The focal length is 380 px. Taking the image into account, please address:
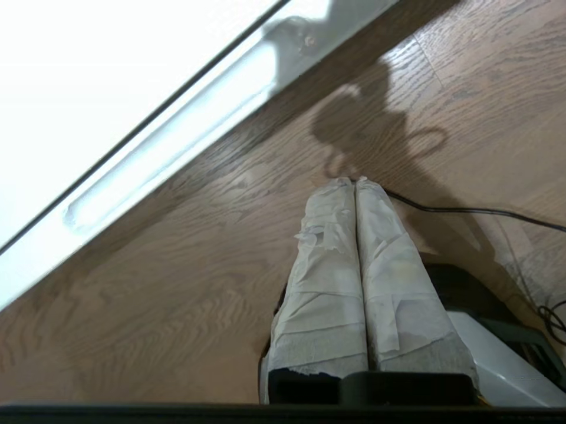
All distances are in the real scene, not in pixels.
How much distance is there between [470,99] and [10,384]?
156.2cm

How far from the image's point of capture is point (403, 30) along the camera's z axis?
0.633m

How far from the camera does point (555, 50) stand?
1.931ft

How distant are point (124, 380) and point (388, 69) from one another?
3.682 ft

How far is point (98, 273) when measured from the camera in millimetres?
1009

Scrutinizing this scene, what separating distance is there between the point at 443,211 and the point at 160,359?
864 mm

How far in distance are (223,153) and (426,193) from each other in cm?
42.2

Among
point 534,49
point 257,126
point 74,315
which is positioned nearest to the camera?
point 534,49

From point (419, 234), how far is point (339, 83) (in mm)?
349

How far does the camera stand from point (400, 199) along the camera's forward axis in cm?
75.2

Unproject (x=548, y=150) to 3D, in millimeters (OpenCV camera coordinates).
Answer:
(491, -114, 652)

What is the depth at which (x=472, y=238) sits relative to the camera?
0.753 meters

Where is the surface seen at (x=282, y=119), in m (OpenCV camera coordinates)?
(-0.001, -0.182, 0.744)

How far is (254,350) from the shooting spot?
1014mm

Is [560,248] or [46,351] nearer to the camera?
[560,248]

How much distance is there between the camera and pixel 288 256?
0.864 metres

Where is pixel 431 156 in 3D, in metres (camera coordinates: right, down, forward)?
(0.286, -0.108, 0.706)

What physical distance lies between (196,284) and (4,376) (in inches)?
32.12

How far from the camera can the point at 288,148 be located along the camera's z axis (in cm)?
76.6

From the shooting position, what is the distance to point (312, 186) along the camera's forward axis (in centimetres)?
78.4

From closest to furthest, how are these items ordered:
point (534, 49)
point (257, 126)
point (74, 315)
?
1. point (534, 49)
2. point (257, 126)
3. point (74, 315)

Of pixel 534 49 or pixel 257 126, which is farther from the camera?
pixel 257 126

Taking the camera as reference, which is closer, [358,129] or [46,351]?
[358,129]
